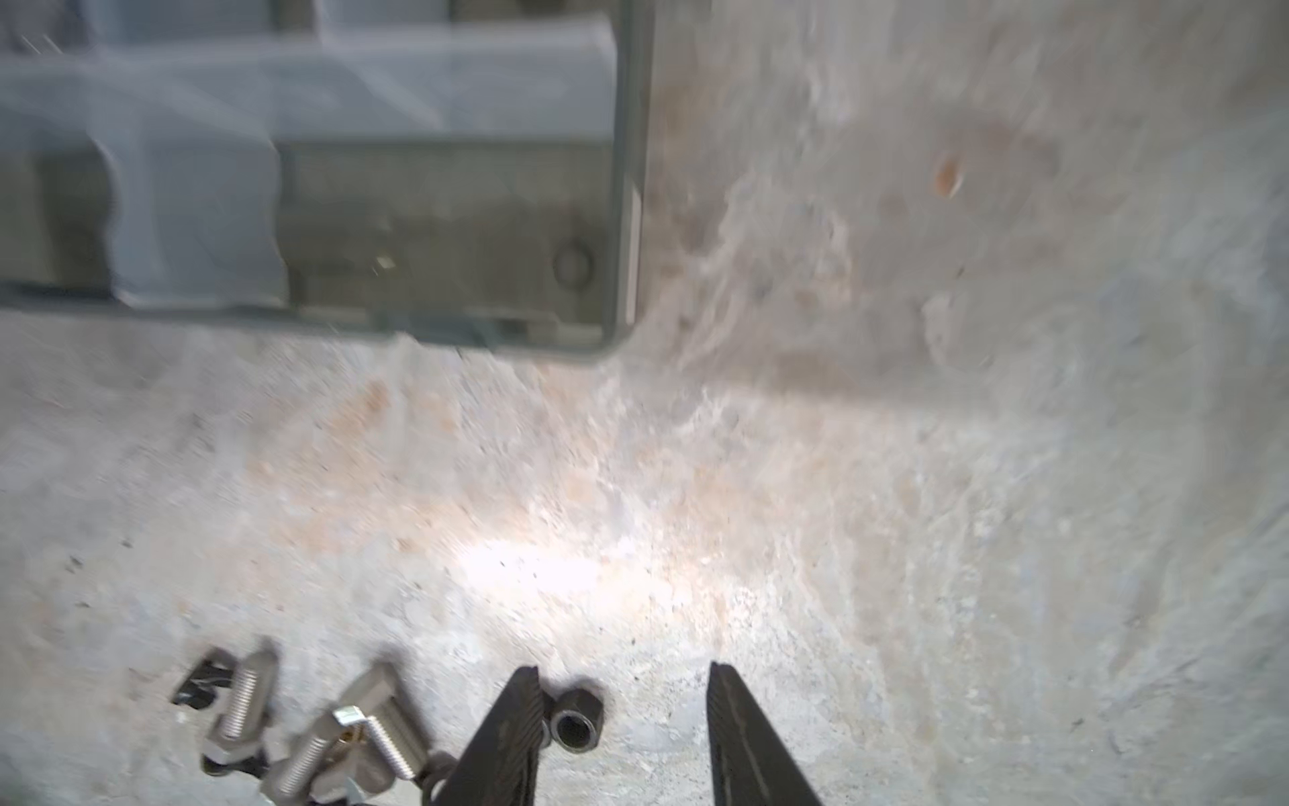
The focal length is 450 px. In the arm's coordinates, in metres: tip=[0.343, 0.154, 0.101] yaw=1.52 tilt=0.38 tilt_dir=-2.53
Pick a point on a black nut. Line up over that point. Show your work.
Black nut: at (579, 709)
Going straight down, the gripper lands at: (670, 532)
Gap right in the image ≈ -0.037 m
Gap up in the image ≈ -0.074 m
Image right, in the arm's axes = (cos(yaw), sin(yaw)) = (cos(1.52), sin(1.52)) = (0.051, 0.999)
Image up, in the arm's axes = (-sin(yaw), cos(yaw)) = (-0.999, 0.051)
Move = gap right × image right + gap up × image up = -0.037 × (0.051, 0.999) + (-0.074) × (-0.999, 0.051) = (0.072, -0.041) m
New position = tip + move = (0.343, 0.154) + (0.072, -0.041) = (0.415, 0.113) m
Distance to move = √(0.072² + (-0.041)²) = 0.083 m
Lined up already (within 0.02 m)? 0.083 ≥ 0.02, so no
